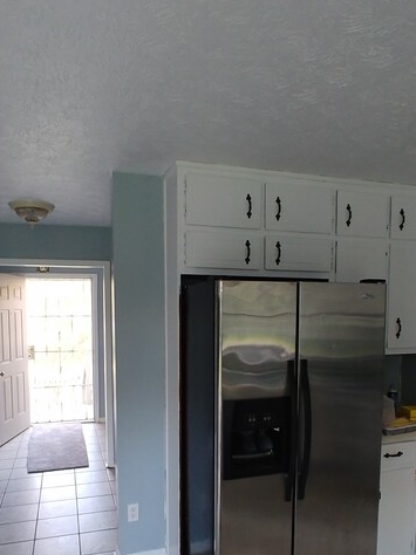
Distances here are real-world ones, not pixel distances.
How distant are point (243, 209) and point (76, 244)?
212cm

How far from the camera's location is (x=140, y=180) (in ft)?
8.73

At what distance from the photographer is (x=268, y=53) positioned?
1466mm

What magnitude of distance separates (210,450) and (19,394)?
4.25m

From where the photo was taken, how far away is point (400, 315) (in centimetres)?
287

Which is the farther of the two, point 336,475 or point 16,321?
point 16,321

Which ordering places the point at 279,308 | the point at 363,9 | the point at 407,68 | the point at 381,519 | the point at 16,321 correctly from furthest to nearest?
the point at 16,321 → the point at 381,519 → the point at 279,308 → the point at 407,68 → the point at 363,9

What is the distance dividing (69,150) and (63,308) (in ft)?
16.0

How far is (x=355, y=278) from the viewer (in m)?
2.75

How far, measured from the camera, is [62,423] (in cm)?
575

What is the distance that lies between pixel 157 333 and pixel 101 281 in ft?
10.2

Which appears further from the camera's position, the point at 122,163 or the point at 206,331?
the point at 122,163

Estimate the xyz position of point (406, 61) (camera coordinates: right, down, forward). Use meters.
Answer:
(0.63, -0.67, 1.53)

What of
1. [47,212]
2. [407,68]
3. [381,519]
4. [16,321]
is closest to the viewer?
[407,68]

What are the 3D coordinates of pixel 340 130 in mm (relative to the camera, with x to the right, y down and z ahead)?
(585, -625, 2066)

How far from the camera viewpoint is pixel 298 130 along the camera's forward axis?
6.74 ft

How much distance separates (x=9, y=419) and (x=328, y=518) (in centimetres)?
433

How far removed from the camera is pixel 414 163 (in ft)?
8.27

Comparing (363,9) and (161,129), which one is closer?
(363,9)

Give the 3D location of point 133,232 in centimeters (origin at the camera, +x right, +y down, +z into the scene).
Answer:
(-45, -24, 261)

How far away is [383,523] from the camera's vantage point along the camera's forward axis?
2.36m

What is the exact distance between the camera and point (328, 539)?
2010mm

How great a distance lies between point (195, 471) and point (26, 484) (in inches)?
95.0
